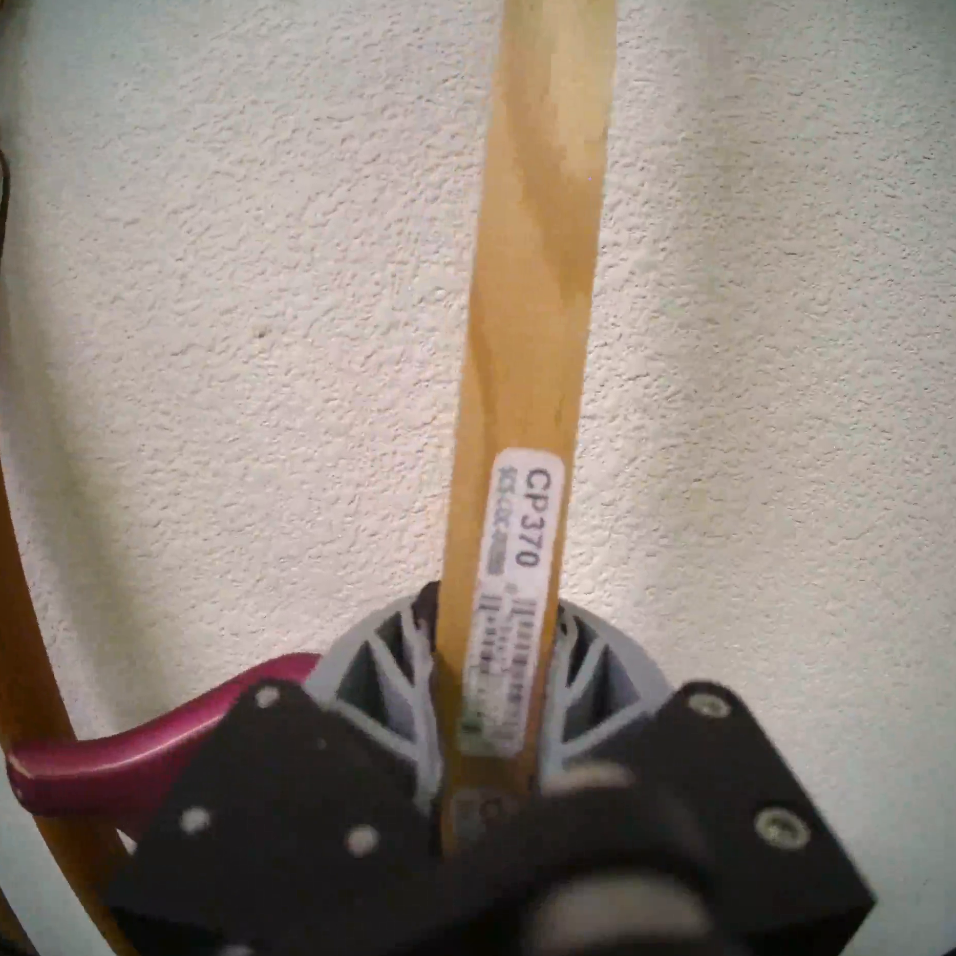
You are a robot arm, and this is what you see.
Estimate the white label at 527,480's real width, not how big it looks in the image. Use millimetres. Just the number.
12
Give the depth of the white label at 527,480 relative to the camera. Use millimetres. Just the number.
80
